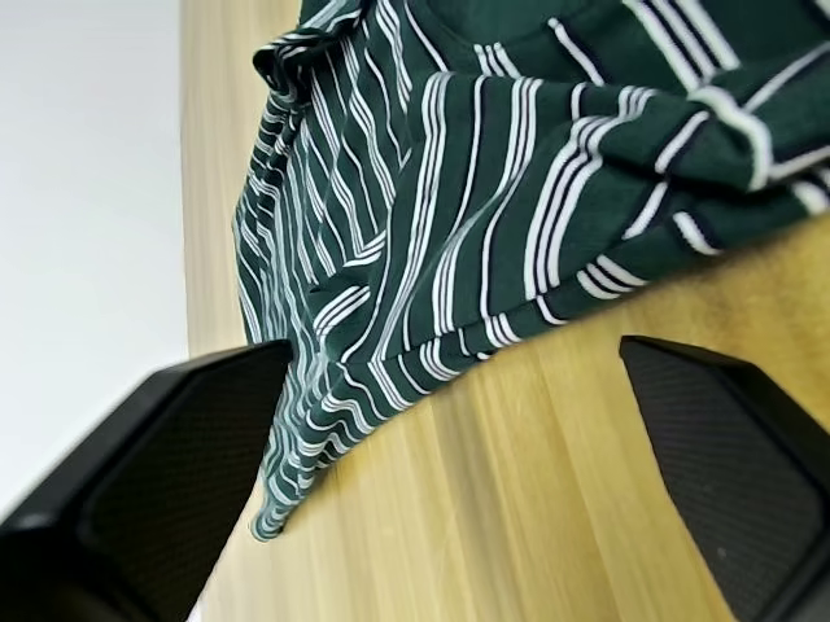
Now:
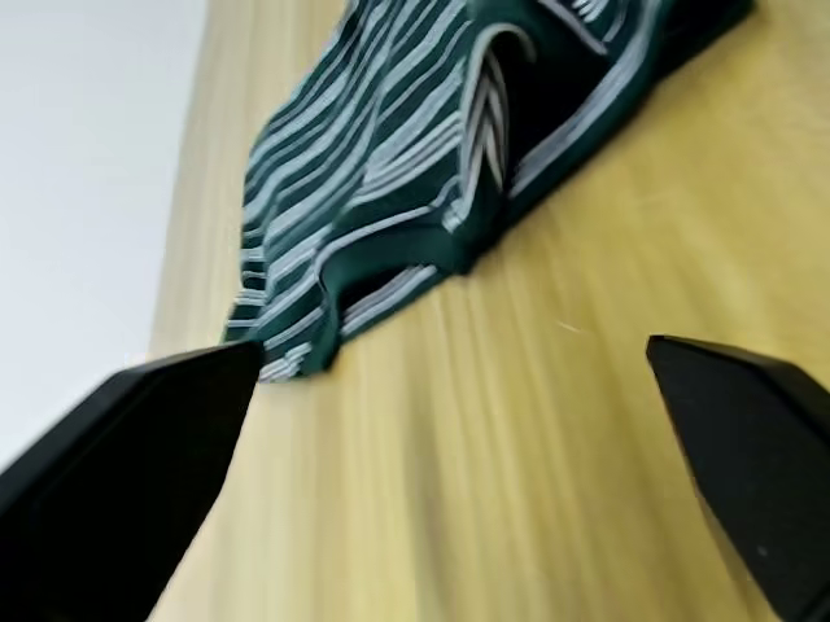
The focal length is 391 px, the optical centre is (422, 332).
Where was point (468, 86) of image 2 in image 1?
moved
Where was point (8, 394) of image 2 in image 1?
[42, 383]
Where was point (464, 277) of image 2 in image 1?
moved
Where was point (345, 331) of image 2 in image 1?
moved
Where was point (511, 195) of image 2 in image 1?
moved
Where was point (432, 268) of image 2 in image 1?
moved
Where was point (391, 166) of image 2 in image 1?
moved
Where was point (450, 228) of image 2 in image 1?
moved
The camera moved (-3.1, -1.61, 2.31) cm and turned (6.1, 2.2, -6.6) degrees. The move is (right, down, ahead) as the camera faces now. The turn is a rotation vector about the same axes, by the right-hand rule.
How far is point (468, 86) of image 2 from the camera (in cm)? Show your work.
In image 1: it moved, so can't triangulate
Depth ≈ 13.7 cm
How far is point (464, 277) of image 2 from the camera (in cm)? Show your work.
In image 1: it moved, so can't triangulate
Depth ≈ 17.2 cm
